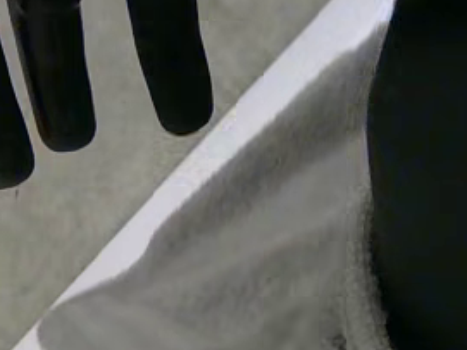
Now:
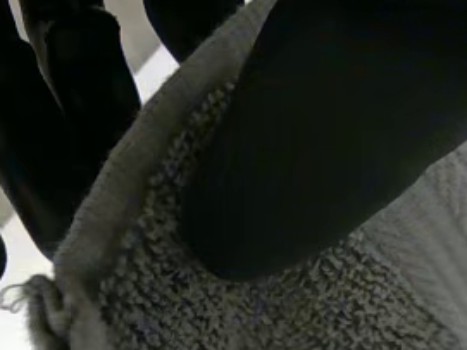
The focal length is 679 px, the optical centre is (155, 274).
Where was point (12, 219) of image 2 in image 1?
[94, 262]
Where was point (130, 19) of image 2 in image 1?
[236, 35]
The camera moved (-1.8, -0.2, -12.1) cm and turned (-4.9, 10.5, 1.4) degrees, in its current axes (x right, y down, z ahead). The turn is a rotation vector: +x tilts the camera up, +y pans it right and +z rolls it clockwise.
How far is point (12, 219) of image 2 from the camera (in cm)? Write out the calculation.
Match in image 1: (94, 262)
Lens distortion: small
With the camera's turn undone = (94, 262) rotated by (4.9, -10.5, -1.4) degrees = (-37, 205)
Shift in x = -37 - 12 = -49 px
Pixels from centre = -37 - 155 = -192 px
Depth = (focal length * move right - pixels from centre * move ahead) / shift = (679 * (-1.8) - (-192) * (-12.1)) / (-49) = (-1222.2 - 2323.2) / (-49) = -3545.4 / (-49) = 72.4 cm
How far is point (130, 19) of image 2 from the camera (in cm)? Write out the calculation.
Match in image 1: (236, 35)
Lens distortion: small
With the camera's turn undone = (236, 35) rotated by (4.9, -10.5, -1.4) degrees = (105, -32)
Shift in y = -32 - 19 = -51 px
Pixels from centre = -32 - 274 = -306 px
Depth = (focal length * move down - pixels from centre * move ahead) / shift = (679 * (-0.2) - (-306) * (-12.1)) / (-51) = (-135.8 - 3702.6) / (-51) = -3838.4 / (-51) = 75.3 cm
